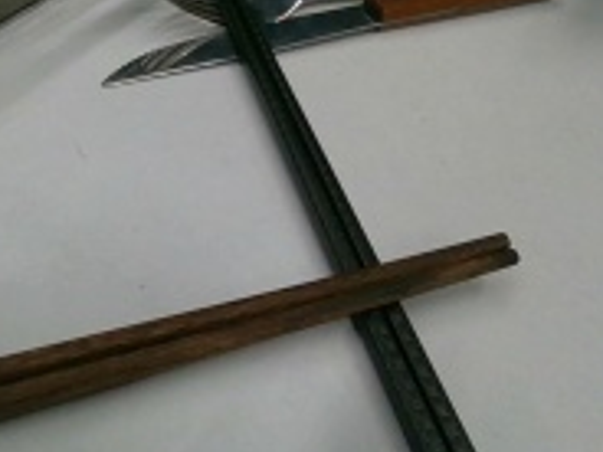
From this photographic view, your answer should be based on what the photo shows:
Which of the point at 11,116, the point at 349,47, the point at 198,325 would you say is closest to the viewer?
the point at 198,325

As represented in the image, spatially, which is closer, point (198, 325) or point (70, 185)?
point (198, 325)

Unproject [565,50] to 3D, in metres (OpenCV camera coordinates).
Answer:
(0.104, -0.070, 0.291)

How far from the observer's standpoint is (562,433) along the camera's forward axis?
17.3 cm

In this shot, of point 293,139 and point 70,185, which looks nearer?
point 70,185

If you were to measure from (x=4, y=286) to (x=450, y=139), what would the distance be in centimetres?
14.7

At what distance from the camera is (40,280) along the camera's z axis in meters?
0.169

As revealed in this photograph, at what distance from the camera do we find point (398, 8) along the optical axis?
0.879ft

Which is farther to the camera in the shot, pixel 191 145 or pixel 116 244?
pixel 191 145

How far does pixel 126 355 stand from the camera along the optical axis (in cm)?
15.5

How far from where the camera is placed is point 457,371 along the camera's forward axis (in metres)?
0.178

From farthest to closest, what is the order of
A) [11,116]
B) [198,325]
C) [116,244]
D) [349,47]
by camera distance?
[349,47] → [11,116] → [116,244] → [198,325]

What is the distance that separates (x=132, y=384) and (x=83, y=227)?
0.155 ft

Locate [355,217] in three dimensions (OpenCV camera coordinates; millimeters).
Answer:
(14, -2, 198)

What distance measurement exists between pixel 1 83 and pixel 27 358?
0.340 feet

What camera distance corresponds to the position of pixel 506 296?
19.8 centimetres

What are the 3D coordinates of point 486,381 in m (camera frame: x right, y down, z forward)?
(0.044, 0.038, 0.178)

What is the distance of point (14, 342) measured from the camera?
0.515 ft

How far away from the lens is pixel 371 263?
0.618ft

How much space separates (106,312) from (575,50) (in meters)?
0.219

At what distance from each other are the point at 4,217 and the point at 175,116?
6.3 cm

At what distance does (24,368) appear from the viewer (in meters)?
0.145

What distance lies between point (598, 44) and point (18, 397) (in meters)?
0.262
